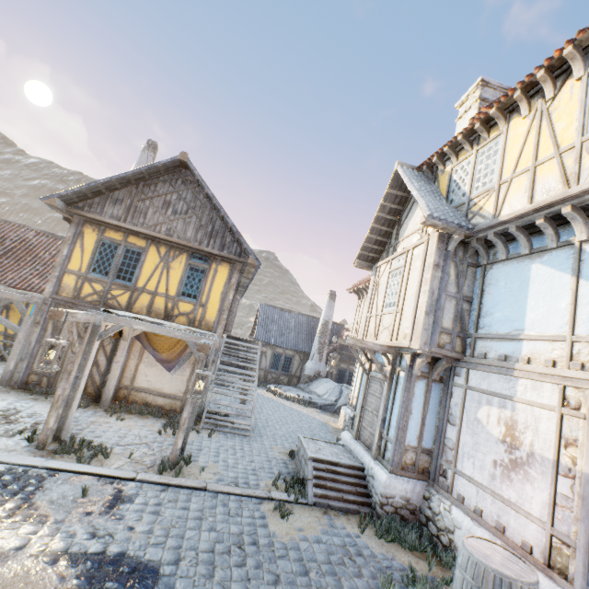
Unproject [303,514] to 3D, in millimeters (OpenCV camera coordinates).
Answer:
(185, 4666, 6234)

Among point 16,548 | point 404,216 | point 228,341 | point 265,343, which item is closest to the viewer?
point 16,548

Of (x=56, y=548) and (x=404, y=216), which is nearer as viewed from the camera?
(x=56, y=548)

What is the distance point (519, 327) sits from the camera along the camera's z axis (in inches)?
233

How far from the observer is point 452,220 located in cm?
690

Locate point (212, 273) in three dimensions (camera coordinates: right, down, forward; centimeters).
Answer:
(-308, -78, 1102)

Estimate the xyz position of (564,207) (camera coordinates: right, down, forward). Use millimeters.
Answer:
(4772, -1537, 5203)

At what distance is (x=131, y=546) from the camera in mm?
4336

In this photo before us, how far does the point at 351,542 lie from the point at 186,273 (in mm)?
9101

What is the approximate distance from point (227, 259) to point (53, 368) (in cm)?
666

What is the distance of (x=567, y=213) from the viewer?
5.18m

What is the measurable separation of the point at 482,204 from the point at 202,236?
344 inches

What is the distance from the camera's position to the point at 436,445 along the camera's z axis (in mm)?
7078

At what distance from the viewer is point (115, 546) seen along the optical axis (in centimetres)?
427

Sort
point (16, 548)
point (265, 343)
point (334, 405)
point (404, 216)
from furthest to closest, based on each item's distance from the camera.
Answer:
point (265, 343), point (334, 405), point (404, 216), point (16, 548)

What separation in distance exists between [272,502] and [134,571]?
3.09m

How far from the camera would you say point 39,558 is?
12.4ft

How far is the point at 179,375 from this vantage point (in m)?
10.4

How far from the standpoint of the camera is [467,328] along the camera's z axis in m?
7.16

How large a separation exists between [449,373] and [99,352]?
1074 centimetres

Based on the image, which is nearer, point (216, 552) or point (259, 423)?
point (216, 552)

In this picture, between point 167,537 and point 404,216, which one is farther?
point 404,216

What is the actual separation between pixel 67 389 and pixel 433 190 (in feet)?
35.0
